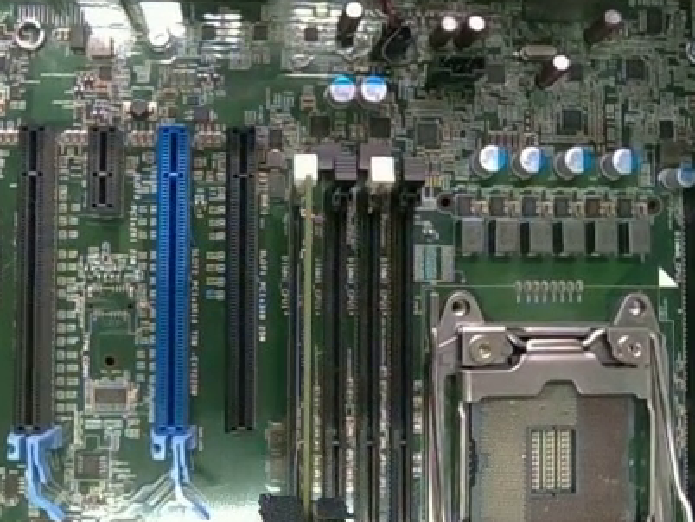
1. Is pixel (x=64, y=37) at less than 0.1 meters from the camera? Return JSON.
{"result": false}
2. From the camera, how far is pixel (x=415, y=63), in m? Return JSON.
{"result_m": 0.220}
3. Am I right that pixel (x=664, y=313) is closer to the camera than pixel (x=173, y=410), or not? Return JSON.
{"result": false}
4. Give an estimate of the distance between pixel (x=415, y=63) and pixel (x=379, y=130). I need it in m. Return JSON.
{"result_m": 0.025}
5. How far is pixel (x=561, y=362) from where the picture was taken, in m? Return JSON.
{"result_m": 0.215}
